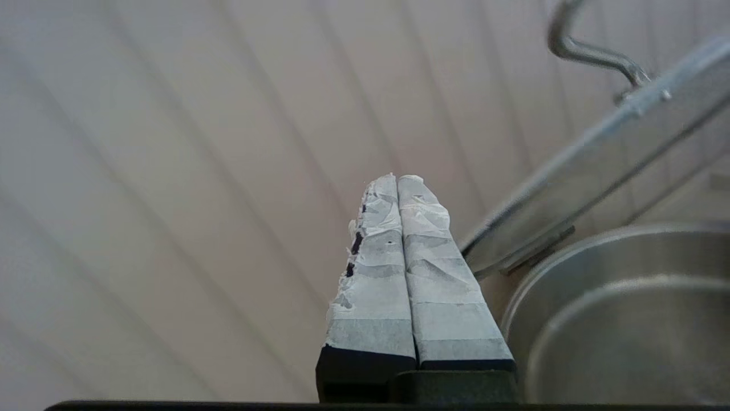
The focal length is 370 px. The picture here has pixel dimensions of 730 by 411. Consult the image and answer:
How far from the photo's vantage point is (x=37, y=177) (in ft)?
0.955

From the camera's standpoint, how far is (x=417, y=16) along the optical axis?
351mm

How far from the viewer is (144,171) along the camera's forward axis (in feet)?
1.036

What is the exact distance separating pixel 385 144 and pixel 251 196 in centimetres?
14.4

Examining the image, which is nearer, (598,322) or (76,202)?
(76,202)

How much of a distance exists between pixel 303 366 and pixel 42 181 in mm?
308

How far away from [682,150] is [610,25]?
0.811 ft

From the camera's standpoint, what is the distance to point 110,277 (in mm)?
332

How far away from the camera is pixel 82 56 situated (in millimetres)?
277

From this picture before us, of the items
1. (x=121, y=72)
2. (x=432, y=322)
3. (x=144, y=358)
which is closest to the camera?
(x=432, y=322)

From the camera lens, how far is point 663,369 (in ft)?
1.270

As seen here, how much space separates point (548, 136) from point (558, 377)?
0.281m

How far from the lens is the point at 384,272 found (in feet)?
0.287

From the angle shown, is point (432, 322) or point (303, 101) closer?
point (432, 322)

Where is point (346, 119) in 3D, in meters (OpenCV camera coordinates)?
(-0.019, -0.089, 0.361)

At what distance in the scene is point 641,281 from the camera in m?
0.428

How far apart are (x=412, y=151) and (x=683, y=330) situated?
35.0 centimetres

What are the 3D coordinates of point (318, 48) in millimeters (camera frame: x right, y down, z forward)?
(-42, -146, 331)

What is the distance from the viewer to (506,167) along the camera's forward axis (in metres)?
0.448

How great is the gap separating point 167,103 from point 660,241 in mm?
517

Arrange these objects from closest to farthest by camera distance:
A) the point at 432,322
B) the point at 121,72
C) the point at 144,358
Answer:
the point at 432,322 < the point at 121,72 < the point at 144,358

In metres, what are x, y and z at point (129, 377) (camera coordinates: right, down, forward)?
(-0.233, 0.165, 0.364)

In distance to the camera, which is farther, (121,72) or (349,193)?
(349,193)
